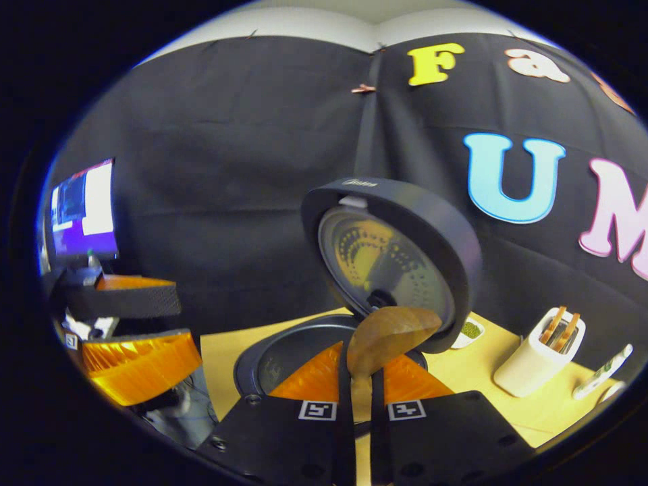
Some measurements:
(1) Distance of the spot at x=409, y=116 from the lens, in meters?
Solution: ~0.659 meters
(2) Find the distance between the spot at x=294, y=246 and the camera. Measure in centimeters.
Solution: ~121.4 centimeters
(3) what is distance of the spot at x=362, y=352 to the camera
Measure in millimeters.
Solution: ~94 millimeters
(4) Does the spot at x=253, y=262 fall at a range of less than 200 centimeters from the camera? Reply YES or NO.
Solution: YES
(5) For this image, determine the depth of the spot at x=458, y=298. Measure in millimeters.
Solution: ~143 millimeters
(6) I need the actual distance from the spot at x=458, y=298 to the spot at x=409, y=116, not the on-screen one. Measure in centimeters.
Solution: ~82.0 centimeters
